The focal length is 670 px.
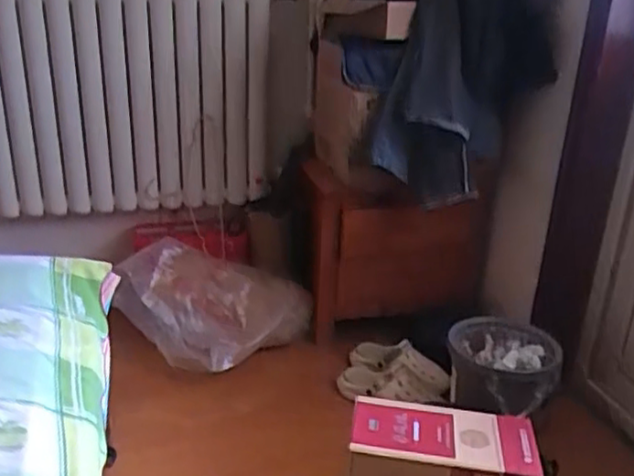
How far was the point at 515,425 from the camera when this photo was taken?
40.77 inches

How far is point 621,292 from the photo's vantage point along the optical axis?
1629mm

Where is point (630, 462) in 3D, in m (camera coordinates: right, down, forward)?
(0.699, 0.503, 1.529)

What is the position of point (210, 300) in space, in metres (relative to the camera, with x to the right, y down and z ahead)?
(-0.285, 0.168, 1.772)

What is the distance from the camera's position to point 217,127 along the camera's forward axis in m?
1.803

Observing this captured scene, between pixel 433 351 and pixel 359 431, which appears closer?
pixel 359 431

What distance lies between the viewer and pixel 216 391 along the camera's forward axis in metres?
1.711

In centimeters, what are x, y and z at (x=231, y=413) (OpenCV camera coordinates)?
(-22.0, 44.8, 168.7)

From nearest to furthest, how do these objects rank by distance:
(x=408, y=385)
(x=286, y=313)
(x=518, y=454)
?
1. (x=518, y=454)
2. (x=408, y=385)
3. (x=286, y=313)

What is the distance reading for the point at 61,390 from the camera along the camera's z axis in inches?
39.76

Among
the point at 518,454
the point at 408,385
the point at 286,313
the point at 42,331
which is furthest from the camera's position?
the point at 286,313

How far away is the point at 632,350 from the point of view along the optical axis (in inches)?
62.01

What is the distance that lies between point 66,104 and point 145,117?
205 mm

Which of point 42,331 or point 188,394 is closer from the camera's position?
point 42,331

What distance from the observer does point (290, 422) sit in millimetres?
1682

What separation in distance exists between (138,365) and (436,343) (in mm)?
776

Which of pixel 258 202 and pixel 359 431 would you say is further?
pixel 258 202

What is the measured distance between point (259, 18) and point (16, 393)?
1058mm

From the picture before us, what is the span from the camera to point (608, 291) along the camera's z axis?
1.656m

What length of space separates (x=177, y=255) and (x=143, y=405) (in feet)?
1.329

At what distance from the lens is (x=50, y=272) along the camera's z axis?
125.0 centimetres

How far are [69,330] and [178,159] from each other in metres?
0.795

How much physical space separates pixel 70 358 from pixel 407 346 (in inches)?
35.52
